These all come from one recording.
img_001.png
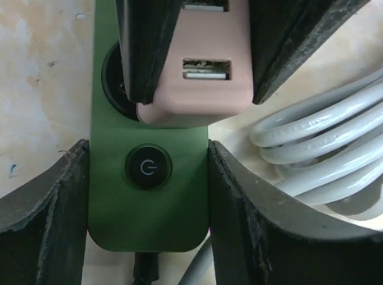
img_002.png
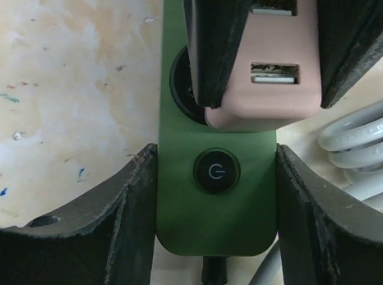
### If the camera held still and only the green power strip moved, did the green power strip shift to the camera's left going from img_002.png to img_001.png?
yes

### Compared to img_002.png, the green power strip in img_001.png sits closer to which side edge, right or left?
left

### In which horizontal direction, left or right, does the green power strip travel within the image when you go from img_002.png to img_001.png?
left

